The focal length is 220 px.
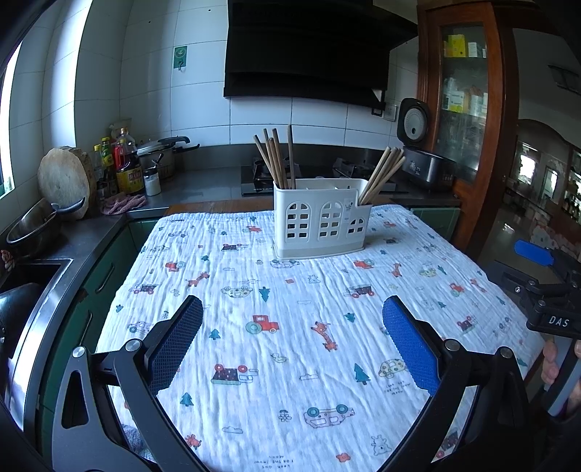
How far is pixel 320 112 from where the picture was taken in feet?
3.641

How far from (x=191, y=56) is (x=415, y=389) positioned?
4.693ft

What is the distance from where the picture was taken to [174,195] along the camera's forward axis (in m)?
0.761

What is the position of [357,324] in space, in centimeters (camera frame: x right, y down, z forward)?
(9.3, 13.1, 29.9)

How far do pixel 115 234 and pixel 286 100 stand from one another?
1.017 metres

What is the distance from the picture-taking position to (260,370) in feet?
0.764

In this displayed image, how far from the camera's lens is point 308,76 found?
3.002 feet

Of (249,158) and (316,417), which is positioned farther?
(249,158)

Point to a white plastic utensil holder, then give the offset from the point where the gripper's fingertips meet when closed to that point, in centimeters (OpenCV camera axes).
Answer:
[321,217], offset (5.2, -6.6, 27.4)

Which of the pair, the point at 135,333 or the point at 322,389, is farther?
the point at 135,333

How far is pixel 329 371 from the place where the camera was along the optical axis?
9.29 inches

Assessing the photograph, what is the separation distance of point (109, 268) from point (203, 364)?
532 mm

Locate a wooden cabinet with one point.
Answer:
(468,108)

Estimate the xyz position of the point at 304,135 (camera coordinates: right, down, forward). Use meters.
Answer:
(0.060, -0.552, 1.165)

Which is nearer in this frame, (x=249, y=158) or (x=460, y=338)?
(x=460, y=338)

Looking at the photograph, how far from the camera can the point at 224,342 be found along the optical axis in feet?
0.866

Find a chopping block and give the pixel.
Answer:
(64, 181)

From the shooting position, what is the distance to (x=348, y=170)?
1024mm

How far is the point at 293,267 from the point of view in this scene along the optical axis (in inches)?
16.41

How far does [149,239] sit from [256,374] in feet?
1.384

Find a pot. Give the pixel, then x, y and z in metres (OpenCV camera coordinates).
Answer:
(166, 162), at (-0.594, -0.339, 0.893)
